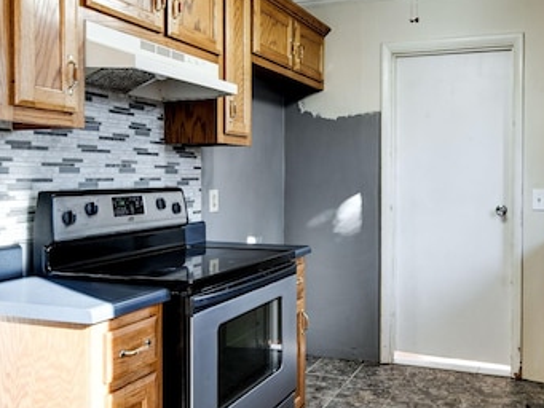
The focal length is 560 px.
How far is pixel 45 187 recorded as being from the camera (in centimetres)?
205

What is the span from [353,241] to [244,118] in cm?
123

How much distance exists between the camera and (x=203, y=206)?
2.89 m

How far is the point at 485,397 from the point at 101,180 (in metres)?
2.16

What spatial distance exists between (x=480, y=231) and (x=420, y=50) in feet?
3.75

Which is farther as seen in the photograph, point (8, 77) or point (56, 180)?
point (56, 180)

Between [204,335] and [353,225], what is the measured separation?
1888 millimetres

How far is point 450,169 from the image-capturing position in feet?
10.5

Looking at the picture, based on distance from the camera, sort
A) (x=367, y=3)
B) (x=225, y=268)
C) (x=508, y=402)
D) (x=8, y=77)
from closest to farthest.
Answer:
1. (x=8, y=77)
2. (x=225, y=268)
3. (x=508, y=402)
4. (x=367, y=3)

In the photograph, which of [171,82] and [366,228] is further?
[366,228]

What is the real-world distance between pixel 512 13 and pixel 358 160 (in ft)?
4.08

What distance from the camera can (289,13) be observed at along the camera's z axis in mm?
2986

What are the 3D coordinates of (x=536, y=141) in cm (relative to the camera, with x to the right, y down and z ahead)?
(148, -35, 291)

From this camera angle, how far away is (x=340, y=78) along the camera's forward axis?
345cm

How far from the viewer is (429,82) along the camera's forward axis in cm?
324

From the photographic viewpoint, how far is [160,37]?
2.09 m

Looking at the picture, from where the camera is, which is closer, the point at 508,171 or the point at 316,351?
the point at 508,171

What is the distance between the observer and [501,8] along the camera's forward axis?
2.96 meters

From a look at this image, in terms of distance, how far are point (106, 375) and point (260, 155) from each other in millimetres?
2047

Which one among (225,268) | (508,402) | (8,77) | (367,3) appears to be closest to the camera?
(8,77)

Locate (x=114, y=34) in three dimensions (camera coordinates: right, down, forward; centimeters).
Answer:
(-49, -54, 183)

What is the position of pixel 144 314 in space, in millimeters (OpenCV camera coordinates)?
(-344, 305, 1630)

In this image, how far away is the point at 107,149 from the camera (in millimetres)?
2313
